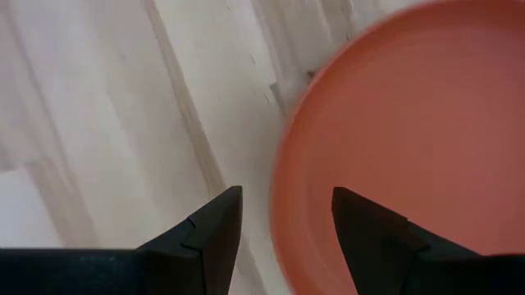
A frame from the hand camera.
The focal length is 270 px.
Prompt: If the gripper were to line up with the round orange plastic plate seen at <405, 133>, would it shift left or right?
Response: right

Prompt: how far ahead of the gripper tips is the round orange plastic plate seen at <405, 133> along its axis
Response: 4.0 cm

